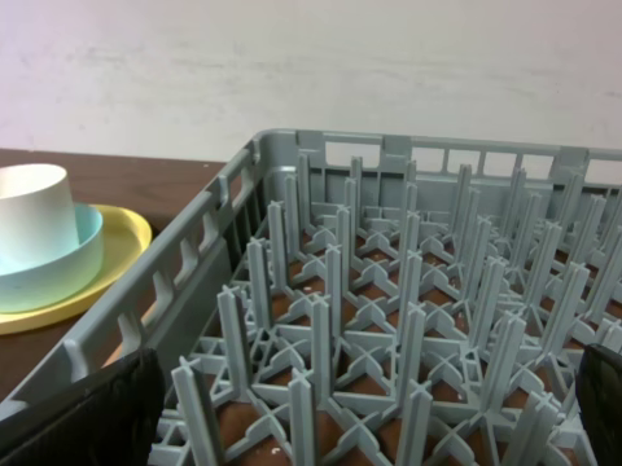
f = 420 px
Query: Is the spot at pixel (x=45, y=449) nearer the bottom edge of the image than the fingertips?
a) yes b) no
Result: a) yes
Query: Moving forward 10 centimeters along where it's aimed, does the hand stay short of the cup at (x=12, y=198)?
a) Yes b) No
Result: a) Yes
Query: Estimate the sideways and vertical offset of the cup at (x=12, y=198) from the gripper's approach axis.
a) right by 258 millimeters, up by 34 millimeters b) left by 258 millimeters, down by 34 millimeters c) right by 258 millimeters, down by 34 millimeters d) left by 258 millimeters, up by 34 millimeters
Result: b) left by 258 millimeters, down by 34 millimeters
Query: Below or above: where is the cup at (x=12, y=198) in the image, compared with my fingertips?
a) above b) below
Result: a) above
